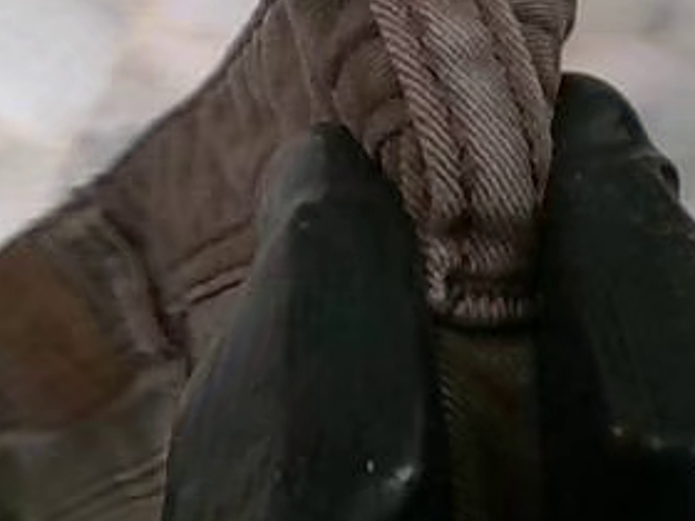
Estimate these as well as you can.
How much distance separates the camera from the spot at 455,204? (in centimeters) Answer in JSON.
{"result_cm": 7.3}
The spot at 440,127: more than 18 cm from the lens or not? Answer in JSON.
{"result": false}
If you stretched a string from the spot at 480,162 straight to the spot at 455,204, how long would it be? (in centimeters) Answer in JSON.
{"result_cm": 0.4}
